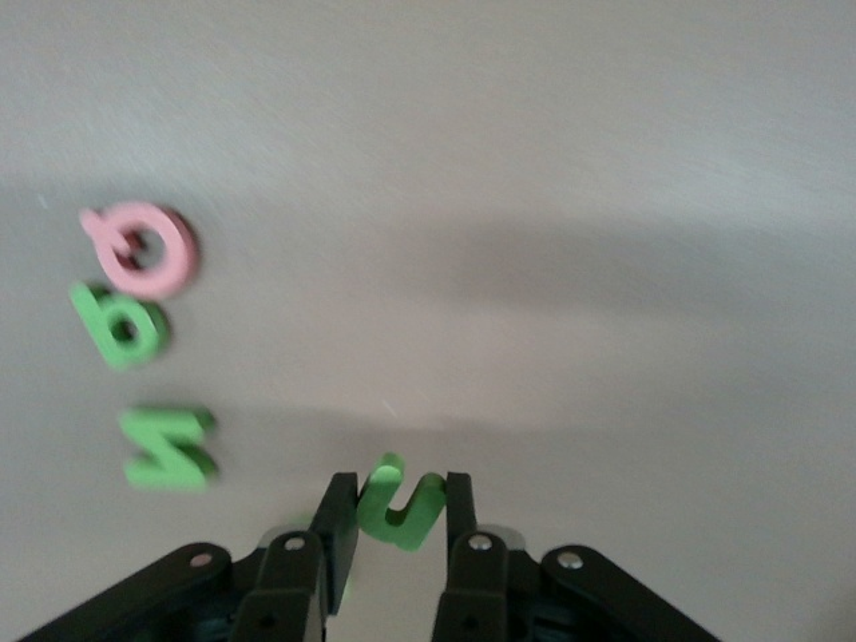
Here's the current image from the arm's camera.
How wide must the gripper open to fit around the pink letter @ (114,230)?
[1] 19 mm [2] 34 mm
2
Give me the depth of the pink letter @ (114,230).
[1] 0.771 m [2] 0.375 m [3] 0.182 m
3
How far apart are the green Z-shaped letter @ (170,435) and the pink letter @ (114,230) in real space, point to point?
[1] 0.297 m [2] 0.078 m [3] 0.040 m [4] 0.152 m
2
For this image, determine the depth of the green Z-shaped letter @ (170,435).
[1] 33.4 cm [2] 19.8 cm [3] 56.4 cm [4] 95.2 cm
2
